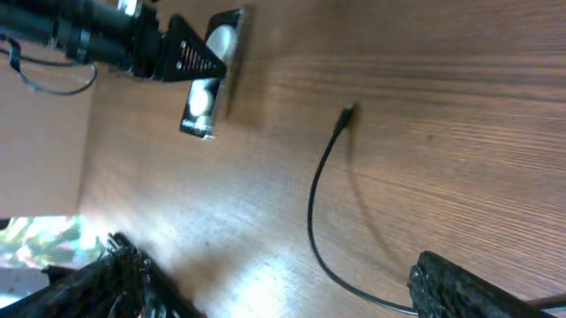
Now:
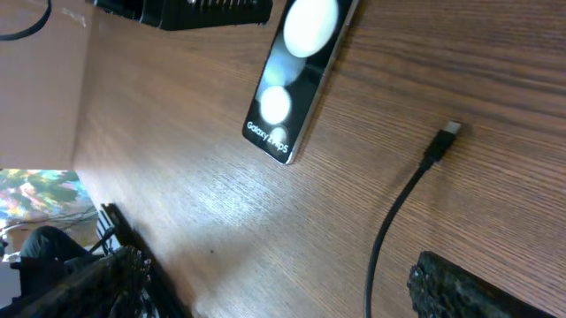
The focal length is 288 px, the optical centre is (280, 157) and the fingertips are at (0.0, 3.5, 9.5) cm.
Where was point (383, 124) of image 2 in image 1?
[313, 114]
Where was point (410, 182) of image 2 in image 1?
[329, 144]
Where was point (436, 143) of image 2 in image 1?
[341, 117]
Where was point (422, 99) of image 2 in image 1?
[333, 93]
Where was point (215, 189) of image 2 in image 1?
[206, 192]
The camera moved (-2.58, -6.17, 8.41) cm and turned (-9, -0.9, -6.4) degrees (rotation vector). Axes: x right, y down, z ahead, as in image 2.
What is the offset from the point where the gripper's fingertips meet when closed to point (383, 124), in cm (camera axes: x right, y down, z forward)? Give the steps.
Match in image 1: (313, 114)
Lens distortion: small
Corrected for the turn = (313, 114) rotated by (9, 0.9, 6.4) degrees = (326, 71)
Parallax in x = 326 - 383 = -57 px
Pixels from centre = 326 - 280 = 46 px
Depth = (focal length * move right - pixels from centre * move ahead) / parallax = (288 * (-2.58) - 46 * 8.41) / (-57) = (-743.04 - 386.86) / (-57) = -1129.9 / (-57) = 19.8 cm
Right of the camera = (x - centre x) * depth / focal length = (383 - 280) * 19.8 / 288 = 7.1 cm
Down from the camera = (y - centre y) * depth / focal length = (124 - 157) * 19.8 / 288 = -2.3 cm
Offset = (right, down, depth) - fingertips = (7.1, -2.3, 19.8) - (0.0, 3.5, 9.5) = (7.1, -5.8, 10.3) cm
Between the fingers? no
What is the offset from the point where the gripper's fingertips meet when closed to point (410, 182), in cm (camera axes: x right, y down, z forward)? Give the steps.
Match in image 1: (329, 144)
Lens distortion: small
Corrected for the turn = (329, 144) rotated by (9, 0.9, 6.4) degrees = (338, 104)
Parallax in y = 104 - 182 = -78 px
Pixels from centre = 104 - 157 = -53 px
Depth = (focal length * move down - pixels from centre * move ahead) / parallax = (288 * (-6.17) - (-53) * 8.41) / (-78) = (-1776.96 - (-445.73)) / (-78) = -1331.23 / (-78) = 17.1 cm
Right of the camera = (x - centre x) * depth / focal length = (410 - 280) * 17.1 / 288 = 7.7 cm
Down from the camera = (y - centre y) * depth / focal length = (182 - 157) * 17.1 / 288 = 1.5 cm
Offset = (right, down, depth) - fingertips = (7.7, 1.5, 17.1) - (0.0, 3.5, 9.5) = (7.7, -2.0, 7.6) cm
Between the fingers? no
